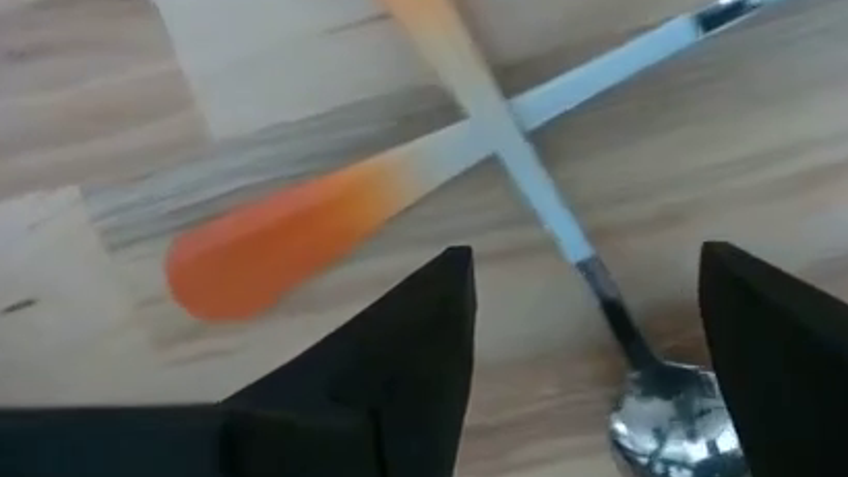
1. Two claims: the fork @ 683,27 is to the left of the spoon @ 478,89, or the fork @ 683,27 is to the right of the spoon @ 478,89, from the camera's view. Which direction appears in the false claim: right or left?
Left.
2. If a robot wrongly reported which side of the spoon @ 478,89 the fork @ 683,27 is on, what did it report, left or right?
Left.
